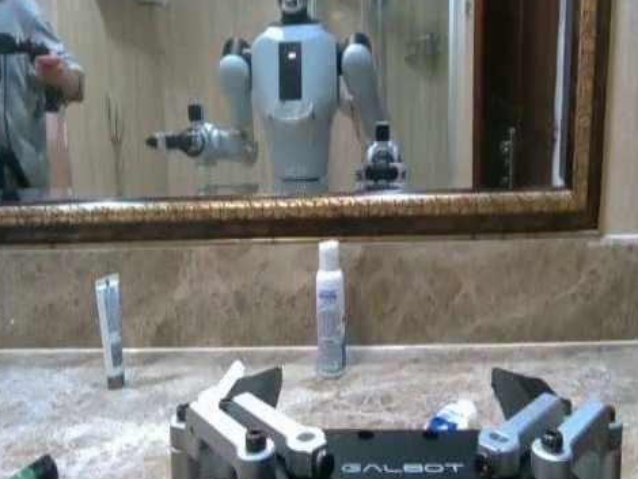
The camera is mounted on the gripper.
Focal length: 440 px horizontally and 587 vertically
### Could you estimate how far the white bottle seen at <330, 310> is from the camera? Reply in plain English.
The white bottle seen at <330, 310> lies at roughly 23.5 in from the camera.

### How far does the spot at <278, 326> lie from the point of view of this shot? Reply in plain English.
The estimated depth of the spot at <278, 326> from the camera is 27.5 in.

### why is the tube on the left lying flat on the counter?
It isn't lying flat, the tube on the left is standing upright on its cap.

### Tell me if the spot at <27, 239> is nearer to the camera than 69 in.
yes

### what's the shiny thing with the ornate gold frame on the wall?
A mirror

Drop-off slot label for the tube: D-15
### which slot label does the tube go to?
D-15

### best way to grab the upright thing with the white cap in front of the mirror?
Close the jaws gently around the middle of its body and lift straight up so it doesn't tip.

